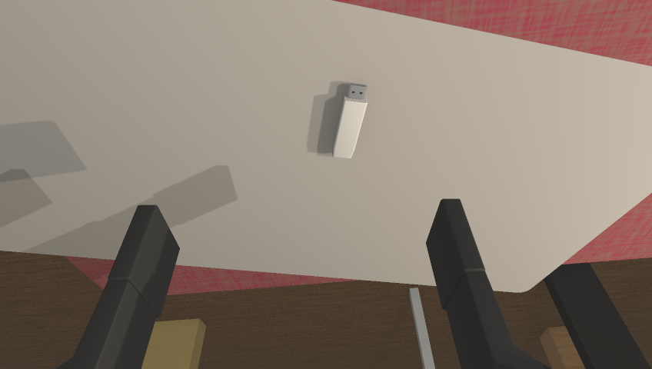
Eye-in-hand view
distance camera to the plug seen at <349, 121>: 18.2 centimeters
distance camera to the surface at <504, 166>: 21.9 centimeters
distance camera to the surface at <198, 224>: 25.3 centimeters
